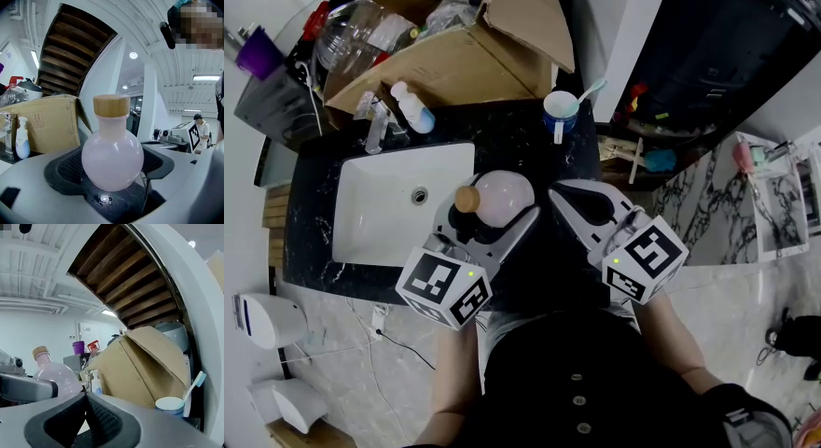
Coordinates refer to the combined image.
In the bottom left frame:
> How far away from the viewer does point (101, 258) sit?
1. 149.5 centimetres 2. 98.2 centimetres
1. 149.5 centimetres
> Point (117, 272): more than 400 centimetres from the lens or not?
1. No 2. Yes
1. No
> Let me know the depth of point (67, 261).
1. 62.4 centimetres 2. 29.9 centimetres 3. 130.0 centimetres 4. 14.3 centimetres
3. 130.0 centimetres
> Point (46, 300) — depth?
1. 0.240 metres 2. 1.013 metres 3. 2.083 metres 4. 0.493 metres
3. 2.083 metres
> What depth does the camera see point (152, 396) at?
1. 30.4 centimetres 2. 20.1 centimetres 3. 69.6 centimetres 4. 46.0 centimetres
1. 30.4 centimetres
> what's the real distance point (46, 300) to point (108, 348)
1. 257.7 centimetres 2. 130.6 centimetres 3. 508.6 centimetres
1. 257.7 centimetres
